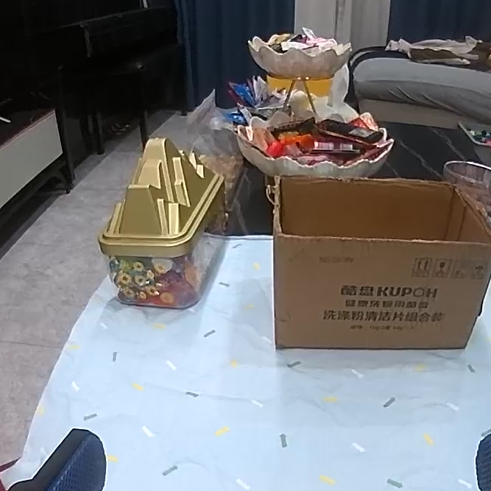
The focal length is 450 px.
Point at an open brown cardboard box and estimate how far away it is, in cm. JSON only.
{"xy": [381, 265], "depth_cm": 44.1}
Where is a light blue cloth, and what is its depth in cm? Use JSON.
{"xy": [333, 431], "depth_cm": 43.4}
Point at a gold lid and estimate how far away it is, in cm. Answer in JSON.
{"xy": [162, 232], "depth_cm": 51.4}
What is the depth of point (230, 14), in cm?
234.2
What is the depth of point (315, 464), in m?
0.40
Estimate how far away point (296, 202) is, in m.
0.56
